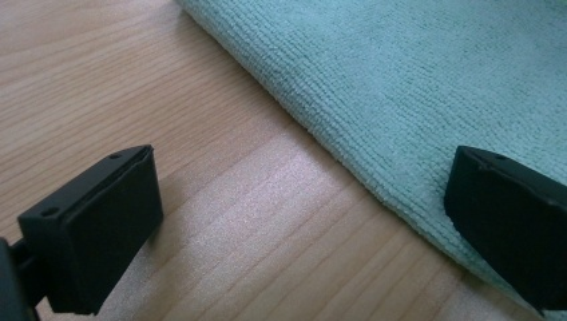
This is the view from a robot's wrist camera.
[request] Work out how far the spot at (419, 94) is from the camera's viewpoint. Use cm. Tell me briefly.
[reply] 10.2 cm.
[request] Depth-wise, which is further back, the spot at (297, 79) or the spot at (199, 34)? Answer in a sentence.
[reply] The spot at (199, 34) is deeper.
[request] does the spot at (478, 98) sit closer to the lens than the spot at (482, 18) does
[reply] Yes.
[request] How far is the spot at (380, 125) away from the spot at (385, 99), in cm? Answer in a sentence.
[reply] It comes to 1.1 cm.
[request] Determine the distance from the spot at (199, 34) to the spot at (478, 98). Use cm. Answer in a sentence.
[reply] I get 11.4 cm.
